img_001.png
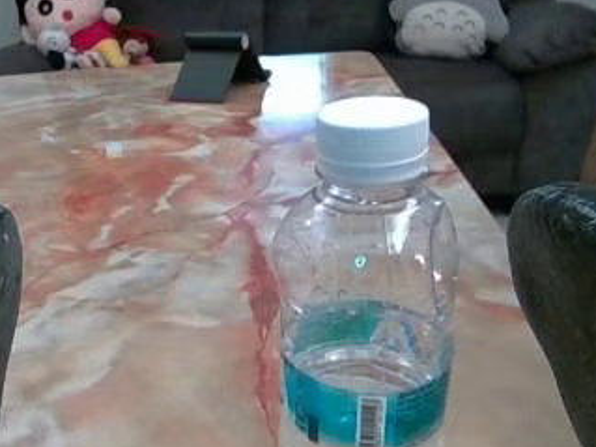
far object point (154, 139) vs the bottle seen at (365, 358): point (154, 139)
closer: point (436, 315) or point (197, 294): point (436, 315)
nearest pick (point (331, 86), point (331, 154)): point (331, 154)
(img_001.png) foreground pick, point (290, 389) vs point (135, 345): point (290, 389)
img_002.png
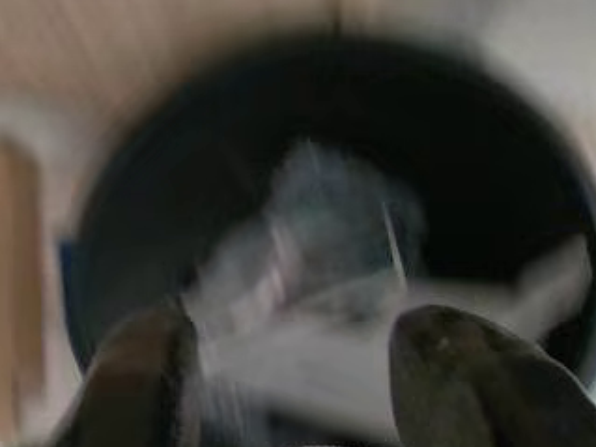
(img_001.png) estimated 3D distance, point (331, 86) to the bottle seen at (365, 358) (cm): 64.8
